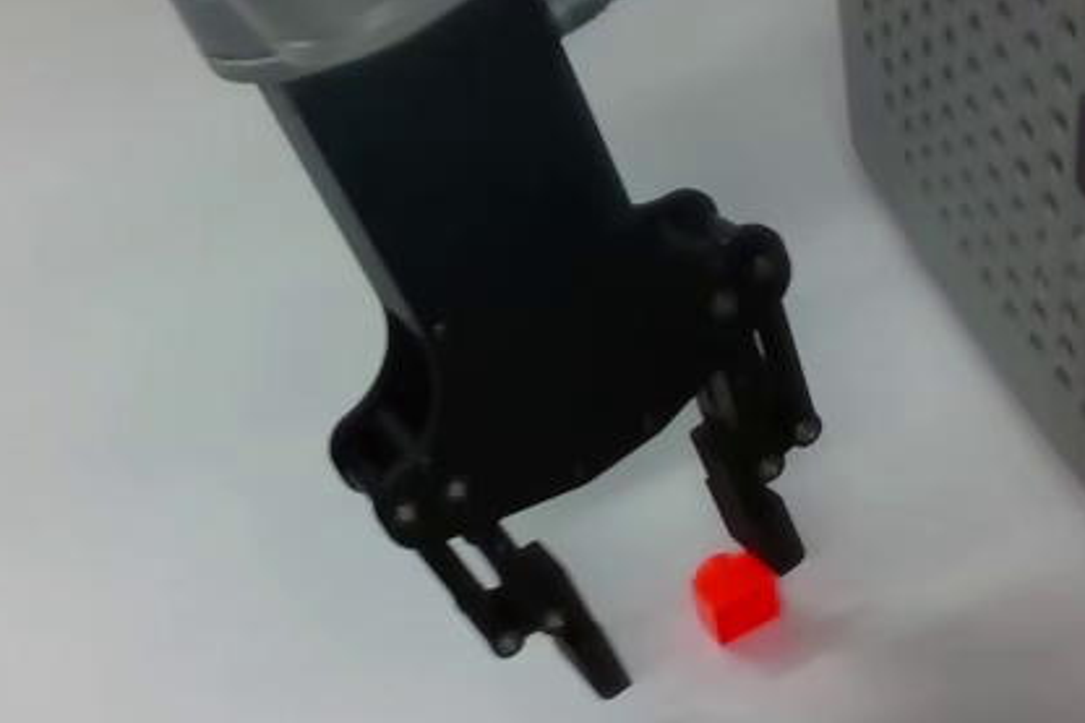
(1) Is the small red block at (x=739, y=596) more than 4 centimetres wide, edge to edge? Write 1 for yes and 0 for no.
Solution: 0
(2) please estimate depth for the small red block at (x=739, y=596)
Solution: 336 millimetres.
